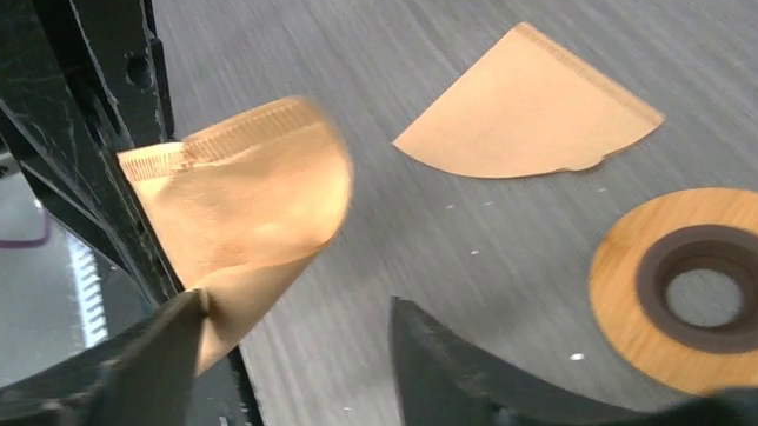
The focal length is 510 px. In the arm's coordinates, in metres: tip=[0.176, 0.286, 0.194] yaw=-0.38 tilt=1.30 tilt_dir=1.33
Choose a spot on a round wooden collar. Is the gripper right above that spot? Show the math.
Round wooden collar: at (725, 230)
Spot straight below the gripper: (435, 380)
Offset right in the image ≈ 0.147 m
Offset up in the image ≈ 0.057 m
Image right, in the arm's axes = (cos(yaw), sin(yaw)) = (cos(-0.38), sin(-0.38)) = (0.929, -0.371)
Image up, in the arm's axes = (-sin(yaw), cos(yaw)) = (0.371, 0.929)
Move = offset right × image right + offset up × image up = 0.147 × (0.929, -0.371) + 0.057 × (0.371, 0.929) = (0.158, -0.002) m
Goal = tip + move = (0.176, 0.286) + (0.158, -0.002) = (0.334, 0.284) m
Distance to move = √(0.158² + (-0.002)²) = 0.158 m
Lined up (within 0.02 m)? 0.158 ≥ 0.02, so no
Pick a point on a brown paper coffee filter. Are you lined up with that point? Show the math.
Brown paper coffee filter: at (531, 117)
Spot straight below the gripper: (435, 380)
Offset right in the image ≈ 0.077 m
Offset up in the image ≈ 0.156 m
Image right, in the arm's axes = (cos(yaw), sin(yaw)) = (cos(-0.38), sin(-0.38)) = (0.929, -0.371)
Image up, in the arm's axes = (-sin(yaw), cos(yaw)) = (0.371, 0.929)
Move = offset right × image right + offset up × image up = 0.077 × (0.929, -0.371) + 0.156 × (0.371, 0.929) = (0.129, 0.116) m
Goal = tip + move = (0.176, 0.286) + (0.129, 0.116) = (0.305, 0.402) m
Distance to move = √(0.129² + 0.116²) = 0.173 m
Lined up (within 0.02 m)? 0.173 ≥ 0.02, so no
